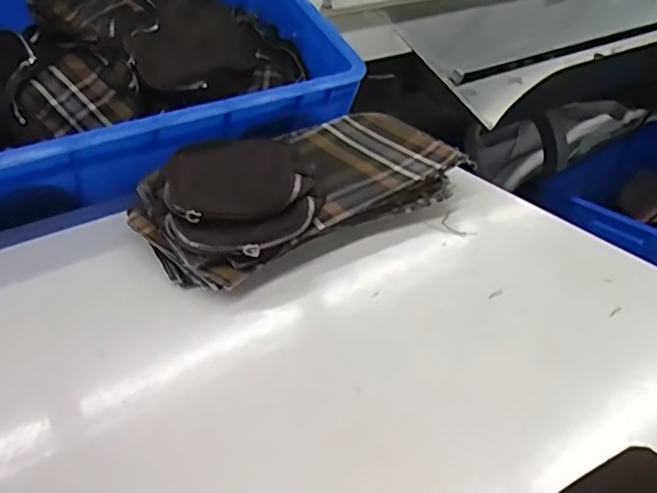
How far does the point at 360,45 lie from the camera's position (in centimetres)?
100.0

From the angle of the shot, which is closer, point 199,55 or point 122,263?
point 122,263

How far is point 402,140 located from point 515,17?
116.6cm

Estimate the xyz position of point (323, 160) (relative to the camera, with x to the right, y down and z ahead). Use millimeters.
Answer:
(-5, -85, 566)

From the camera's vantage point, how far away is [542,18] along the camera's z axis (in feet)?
4.95

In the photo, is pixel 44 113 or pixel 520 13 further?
pixel 520 13

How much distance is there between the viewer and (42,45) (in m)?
0.69

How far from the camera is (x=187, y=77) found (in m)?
0.64

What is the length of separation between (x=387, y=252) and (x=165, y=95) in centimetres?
32.2

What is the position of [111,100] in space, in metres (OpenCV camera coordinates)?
(-0.242, -0.163, 0.641)

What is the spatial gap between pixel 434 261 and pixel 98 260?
0.29 metres

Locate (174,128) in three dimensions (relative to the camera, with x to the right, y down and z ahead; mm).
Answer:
(-153, -118, 572)

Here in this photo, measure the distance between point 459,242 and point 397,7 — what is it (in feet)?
2.58

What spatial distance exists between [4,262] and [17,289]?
4.4cm

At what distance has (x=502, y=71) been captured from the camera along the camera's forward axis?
43.27 inches

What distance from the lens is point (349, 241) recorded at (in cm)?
50.5

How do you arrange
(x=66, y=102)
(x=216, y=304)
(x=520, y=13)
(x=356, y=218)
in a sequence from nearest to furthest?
(x=216, y=304) < (x=356, y=218) < (x=66, y=102) < (x=520, y=13)

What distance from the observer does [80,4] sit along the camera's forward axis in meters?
0.71

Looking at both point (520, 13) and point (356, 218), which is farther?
point (520, 13)

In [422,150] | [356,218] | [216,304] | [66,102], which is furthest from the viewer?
[66,102]

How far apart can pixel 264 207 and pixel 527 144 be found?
3.368 ft

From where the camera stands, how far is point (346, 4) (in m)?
1.11

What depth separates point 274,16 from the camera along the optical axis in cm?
76.1
